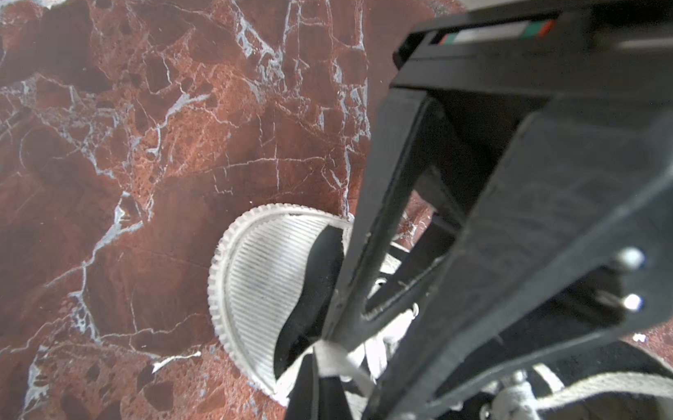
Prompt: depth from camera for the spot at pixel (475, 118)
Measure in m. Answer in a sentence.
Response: The depth of the spot at pixel (475, 118) is 0.075 metres.

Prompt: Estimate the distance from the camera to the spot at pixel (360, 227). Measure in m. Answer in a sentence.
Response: The distance between the lens and the spot at pixel (360, 227) is 0.086 metres.

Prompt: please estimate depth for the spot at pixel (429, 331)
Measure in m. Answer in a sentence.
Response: Along the camera's viewing axis, the spot at pixel (429, 331) is 0.062 metres out.

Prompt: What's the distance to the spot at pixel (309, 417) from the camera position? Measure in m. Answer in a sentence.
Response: Looking through the camera, the spot at pixel (309, 417) is about 0.066 metres away.

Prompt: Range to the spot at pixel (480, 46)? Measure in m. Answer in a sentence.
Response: From where the picture was taken, the spot at pixel (480, 46) is about 0.075 metres away.

